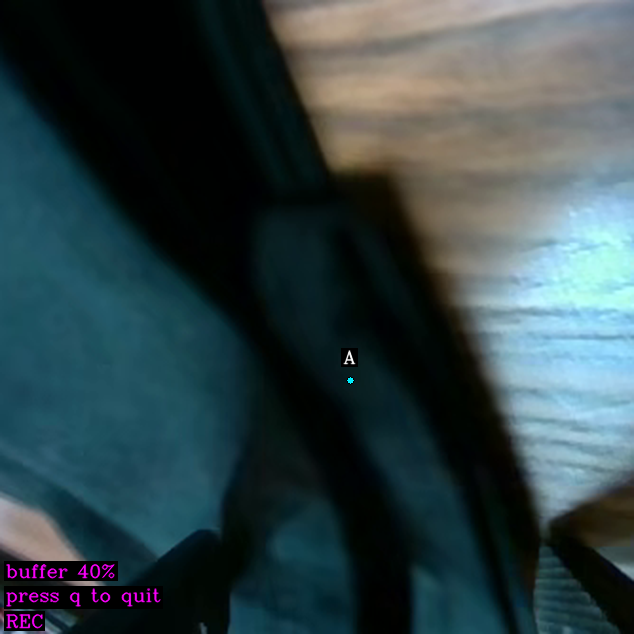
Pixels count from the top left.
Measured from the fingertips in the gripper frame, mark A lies 0.4 centimetres to the left, 3.2 centimetres up and 0.0 centimetres forward.
